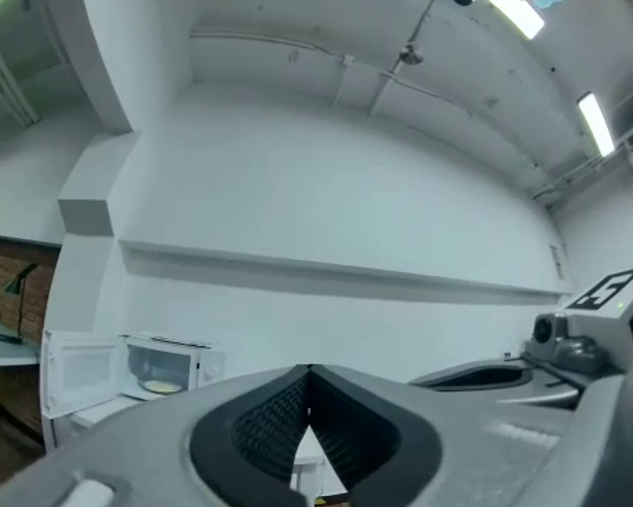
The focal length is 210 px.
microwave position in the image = column 173, row 366
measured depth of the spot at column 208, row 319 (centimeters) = 102.0
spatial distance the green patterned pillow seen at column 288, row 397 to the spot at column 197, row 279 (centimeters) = not visible
